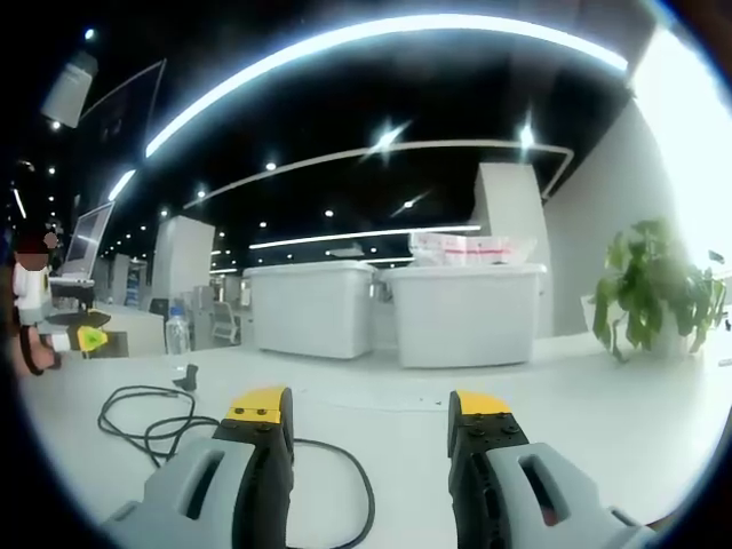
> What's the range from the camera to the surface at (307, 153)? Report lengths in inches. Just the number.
111
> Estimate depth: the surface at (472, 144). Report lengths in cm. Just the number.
233
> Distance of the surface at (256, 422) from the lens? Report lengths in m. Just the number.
0.07
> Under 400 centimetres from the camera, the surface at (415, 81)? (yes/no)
Yes
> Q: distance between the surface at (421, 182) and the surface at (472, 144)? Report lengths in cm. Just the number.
121
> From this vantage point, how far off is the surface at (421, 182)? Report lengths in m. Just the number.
3.46
